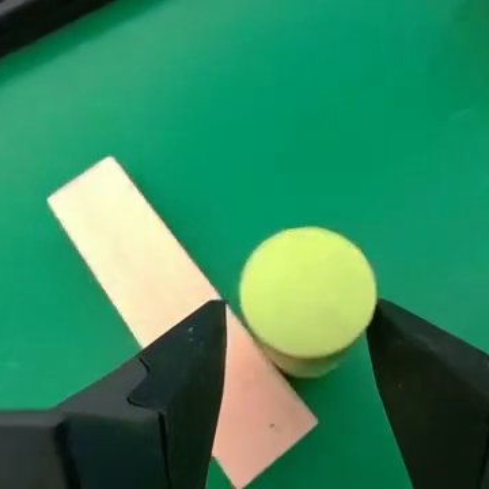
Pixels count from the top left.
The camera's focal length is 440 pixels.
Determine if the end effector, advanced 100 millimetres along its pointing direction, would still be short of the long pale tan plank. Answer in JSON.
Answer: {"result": false}
